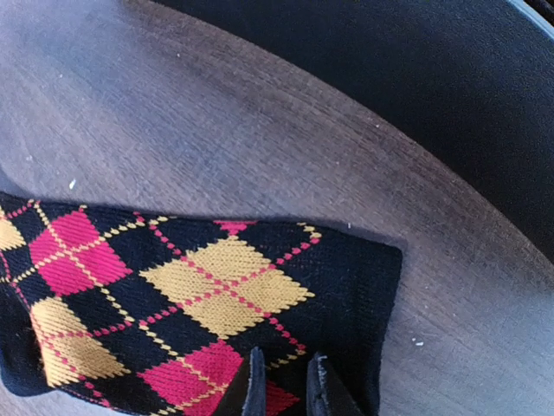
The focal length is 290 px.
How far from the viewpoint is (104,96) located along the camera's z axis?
0.388ft

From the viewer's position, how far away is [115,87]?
11.9cm

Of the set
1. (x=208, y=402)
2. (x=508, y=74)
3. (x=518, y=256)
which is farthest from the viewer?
(x=518, y=256)

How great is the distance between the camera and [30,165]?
0.365 feet

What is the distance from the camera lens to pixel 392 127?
115 millimetres

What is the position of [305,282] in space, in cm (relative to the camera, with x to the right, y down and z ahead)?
(0.8, 2.5, 9.6)

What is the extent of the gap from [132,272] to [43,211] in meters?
0.055

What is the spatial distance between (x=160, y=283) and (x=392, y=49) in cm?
11.0

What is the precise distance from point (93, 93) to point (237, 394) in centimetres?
14.4

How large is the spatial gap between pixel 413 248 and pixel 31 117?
0.660 feet

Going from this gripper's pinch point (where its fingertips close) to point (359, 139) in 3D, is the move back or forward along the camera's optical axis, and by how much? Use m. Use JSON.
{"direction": "forward", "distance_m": 0.021}

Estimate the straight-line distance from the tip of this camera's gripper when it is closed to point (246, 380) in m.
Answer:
0.026

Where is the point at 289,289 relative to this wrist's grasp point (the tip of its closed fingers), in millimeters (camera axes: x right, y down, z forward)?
(1, -27, 3)

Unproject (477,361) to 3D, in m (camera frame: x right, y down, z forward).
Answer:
(0.084, 0.067, 0.094)

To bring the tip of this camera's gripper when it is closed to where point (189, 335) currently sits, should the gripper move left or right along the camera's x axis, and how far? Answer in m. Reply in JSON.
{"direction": "left", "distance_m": 0.033}

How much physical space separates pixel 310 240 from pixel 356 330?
0.117ft

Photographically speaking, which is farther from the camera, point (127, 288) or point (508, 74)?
point (127, 288)

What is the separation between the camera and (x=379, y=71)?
0.092m

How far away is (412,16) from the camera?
6.3cm

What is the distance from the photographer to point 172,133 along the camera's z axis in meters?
0.113

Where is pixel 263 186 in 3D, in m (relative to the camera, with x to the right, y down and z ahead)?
(-0.007, -0.007, 0.109)

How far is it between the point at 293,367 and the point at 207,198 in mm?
68

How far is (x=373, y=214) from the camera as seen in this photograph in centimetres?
10.7

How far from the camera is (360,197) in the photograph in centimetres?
10.8

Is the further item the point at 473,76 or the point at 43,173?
the point at 43,173

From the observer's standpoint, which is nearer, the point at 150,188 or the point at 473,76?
the point at 473,76

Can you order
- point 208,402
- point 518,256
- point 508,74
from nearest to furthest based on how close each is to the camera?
point 508,74
point 208,402
point 518,256
